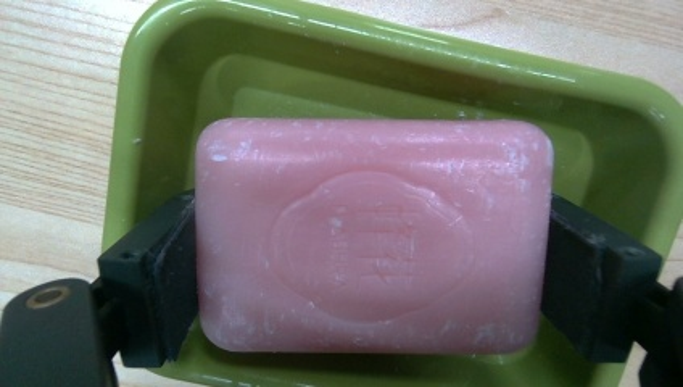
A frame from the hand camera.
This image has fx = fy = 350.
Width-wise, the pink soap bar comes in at 5 centimeters.
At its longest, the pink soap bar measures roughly 7 centimeters.
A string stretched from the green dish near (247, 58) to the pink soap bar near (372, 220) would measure 6 centimeters.
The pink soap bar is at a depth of 7 centimeters.
